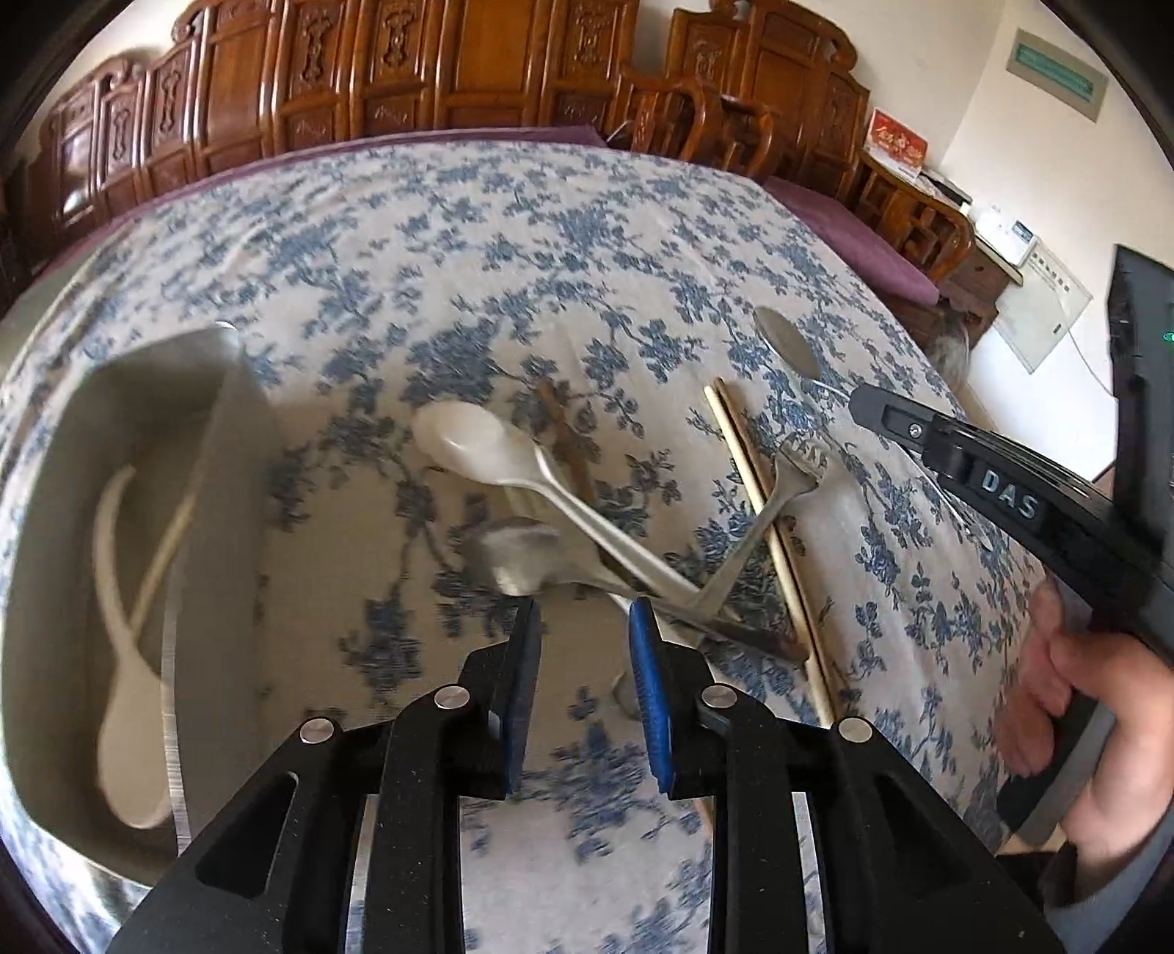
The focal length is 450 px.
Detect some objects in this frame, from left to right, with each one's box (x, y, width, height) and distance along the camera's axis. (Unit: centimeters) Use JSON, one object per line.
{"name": "white plastic spoon", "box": [412, 401, 286, 203], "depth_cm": 16.2}
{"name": "metal spoon", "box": [462, 517, 346, 145], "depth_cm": 16.5}
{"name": "metal spoon", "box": [689, 450, 130, 166], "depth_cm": 19.2}
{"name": "purple seat cushion", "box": [764, 177, 175, 130], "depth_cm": 73.6}

